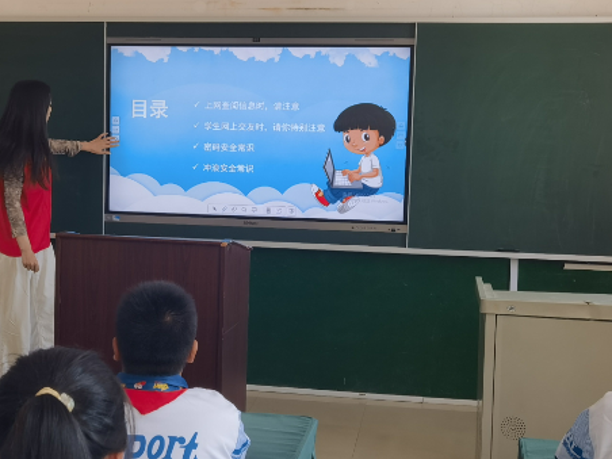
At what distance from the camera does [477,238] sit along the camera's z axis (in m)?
5.07

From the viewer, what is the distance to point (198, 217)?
17.2 feet

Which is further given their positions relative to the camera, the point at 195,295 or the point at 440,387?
the point at 440,387

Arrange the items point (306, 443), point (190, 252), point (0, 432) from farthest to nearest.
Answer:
point (190, 252)
point (306, 443)
point (0, 432)

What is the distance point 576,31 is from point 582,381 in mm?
1988

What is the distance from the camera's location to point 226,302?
12.7 ft

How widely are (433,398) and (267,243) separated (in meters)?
1.12

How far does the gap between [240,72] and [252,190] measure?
574 mm

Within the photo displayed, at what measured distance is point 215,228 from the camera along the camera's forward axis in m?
5.25

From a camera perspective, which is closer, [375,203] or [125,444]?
[125,444]

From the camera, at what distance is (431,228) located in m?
5.10

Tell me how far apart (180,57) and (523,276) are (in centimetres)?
194

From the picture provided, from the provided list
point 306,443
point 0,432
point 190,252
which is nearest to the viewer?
point 0,432

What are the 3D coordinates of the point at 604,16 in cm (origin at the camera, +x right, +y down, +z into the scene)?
(130, -94, 492)

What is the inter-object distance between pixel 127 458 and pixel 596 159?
3459 millimetres

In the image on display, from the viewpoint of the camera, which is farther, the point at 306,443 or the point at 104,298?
the point at 104,298

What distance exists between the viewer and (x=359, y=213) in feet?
16.9

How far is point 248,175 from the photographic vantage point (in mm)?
5187

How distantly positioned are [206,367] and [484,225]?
1782 mm

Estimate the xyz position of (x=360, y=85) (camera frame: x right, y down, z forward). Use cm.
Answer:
(25, -68, 508)

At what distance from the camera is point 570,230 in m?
5.00

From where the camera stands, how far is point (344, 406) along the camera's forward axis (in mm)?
5235

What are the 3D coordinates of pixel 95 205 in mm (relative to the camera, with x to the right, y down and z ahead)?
(-1072, -125, 5302)
